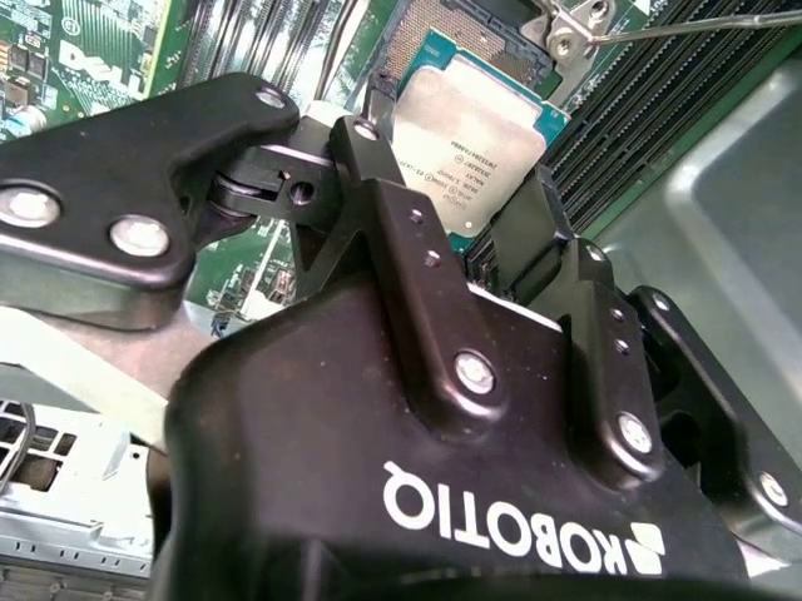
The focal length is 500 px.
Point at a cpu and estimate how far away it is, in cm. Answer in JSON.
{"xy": [475, 127], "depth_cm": 12.8}
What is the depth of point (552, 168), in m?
0.18
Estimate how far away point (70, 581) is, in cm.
25.5
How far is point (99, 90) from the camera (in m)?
0.17
